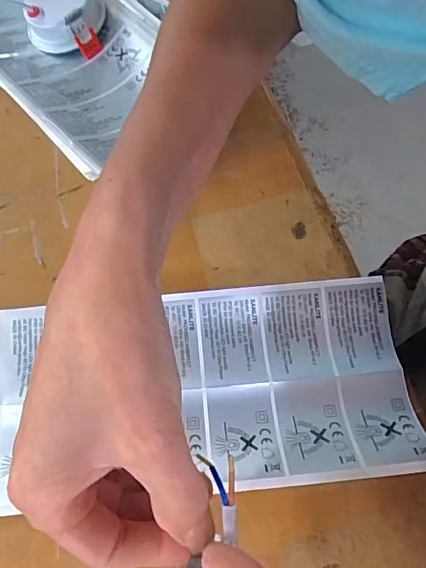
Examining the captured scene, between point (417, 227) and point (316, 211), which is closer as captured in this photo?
point (316, 211)

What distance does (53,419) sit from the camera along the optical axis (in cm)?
14.8

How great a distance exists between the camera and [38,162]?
0.38 m

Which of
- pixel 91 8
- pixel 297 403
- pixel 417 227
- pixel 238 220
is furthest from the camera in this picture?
pixel 417 227

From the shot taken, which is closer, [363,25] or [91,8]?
[363,25]

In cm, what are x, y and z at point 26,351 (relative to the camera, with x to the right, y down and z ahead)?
(-12.3, 4.4, 30.3)

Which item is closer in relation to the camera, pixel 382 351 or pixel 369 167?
pixel 382 351

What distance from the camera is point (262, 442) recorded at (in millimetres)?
278

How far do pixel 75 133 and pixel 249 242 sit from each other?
0.510 feet

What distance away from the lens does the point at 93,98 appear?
38.1cm

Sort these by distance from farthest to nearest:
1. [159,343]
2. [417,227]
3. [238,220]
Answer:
[417,227] > [238,220] > [159,343]

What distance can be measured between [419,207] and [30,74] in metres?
1.25

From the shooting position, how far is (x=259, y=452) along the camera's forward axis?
27.3cm

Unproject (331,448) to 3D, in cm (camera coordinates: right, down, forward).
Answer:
(6.9, 9.5, 27.2)

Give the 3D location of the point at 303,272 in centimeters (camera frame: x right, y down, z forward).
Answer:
(6.5, -0.9, 33.8)

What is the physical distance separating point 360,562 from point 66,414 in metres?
0.20

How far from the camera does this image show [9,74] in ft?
1.24

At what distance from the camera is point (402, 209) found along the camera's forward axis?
136.3cm

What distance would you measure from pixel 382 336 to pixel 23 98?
0.33 meters

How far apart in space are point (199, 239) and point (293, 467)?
0.548ft

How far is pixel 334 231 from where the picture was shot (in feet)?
1.15

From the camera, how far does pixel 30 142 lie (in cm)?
39.3
